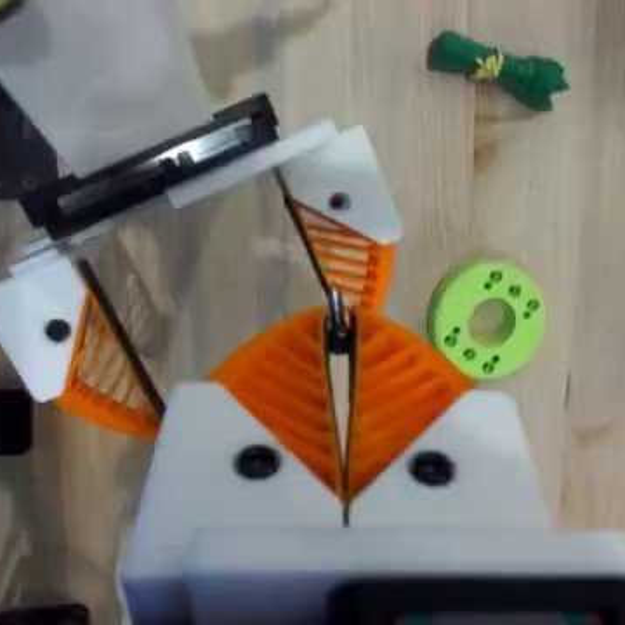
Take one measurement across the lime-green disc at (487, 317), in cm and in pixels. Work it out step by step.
Real size ≈ 9.2 cm
Edge pixels: (447, 276), (529, 359)
Size in the image = √((529 − 447)² + (359 − 276)²) = 117 px
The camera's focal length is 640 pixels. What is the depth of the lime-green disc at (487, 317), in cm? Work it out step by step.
Distance from the camera = focal length × real size ÷ size in the image = 640 × 9.2 ÷ 117 = 50.3 cm
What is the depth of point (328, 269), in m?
0.294
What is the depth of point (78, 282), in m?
0.257
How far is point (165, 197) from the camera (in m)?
0.257
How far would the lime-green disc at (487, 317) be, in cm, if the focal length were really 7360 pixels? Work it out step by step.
Distance from the camera = focal length × real size ÷ size in the image = 7360 × 9.2 ÷ 117 = 578.7 cm
